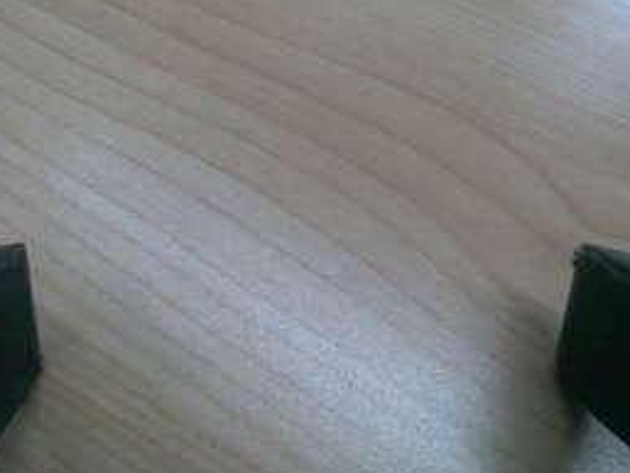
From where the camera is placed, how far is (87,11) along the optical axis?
0.422 ft

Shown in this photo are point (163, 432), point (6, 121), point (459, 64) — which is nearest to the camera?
point (163, 432)

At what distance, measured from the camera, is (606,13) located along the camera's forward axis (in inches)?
5.72

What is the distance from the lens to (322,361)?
9.8cm

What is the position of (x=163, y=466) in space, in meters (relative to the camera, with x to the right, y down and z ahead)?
(-0.026, 0.039, 0.087)

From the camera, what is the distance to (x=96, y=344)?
0.09 m

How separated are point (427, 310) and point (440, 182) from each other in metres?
0.03

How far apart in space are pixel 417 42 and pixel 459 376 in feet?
0.26

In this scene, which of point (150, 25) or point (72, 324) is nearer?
point (72, 324)

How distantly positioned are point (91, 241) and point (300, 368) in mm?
48

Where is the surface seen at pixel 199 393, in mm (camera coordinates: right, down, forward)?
(-20, 28, 93)

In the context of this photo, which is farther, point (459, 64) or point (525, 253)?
point (459, 64)

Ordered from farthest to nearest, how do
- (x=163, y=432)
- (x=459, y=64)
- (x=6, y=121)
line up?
(x=459, y=64)
(x=6, y=121)
(x=163, y=432)

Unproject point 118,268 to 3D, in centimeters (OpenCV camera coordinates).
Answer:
(-3.8, 0.6, 10.0)

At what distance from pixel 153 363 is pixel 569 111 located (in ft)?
0.35

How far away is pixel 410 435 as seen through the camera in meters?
0.09

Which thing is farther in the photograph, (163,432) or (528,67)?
(528,67)

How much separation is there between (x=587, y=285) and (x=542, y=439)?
3.1 centimetres

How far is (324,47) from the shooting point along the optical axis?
0.13 meters

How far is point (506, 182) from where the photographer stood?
119 millimetres

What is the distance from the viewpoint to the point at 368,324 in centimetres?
10.2

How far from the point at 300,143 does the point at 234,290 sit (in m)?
0.04

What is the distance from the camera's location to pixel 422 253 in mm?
109
